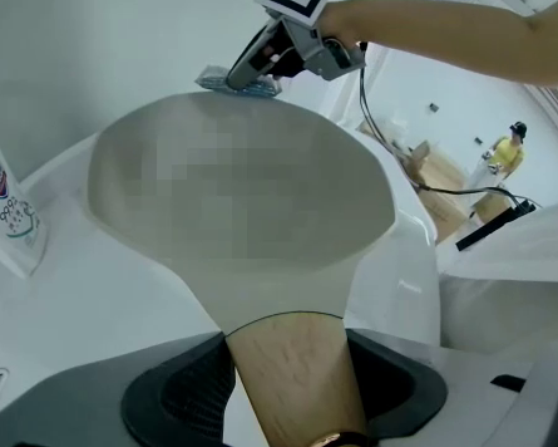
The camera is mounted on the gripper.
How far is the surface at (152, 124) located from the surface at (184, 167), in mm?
Estimated: 63 millimeters.
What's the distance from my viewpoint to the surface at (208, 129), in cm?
Somewhere near 21 centimeters.
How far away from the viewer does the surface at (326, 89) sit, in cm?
95 centimeters from the camera.
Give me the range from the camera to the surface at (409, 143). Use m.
The camera is 3.20 meters from the surface at (409, 143).
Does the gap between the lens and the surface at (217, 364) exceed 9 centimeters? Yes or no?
no
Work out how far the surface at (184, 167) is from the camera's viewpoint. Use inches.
Somewhere near 8 inches.
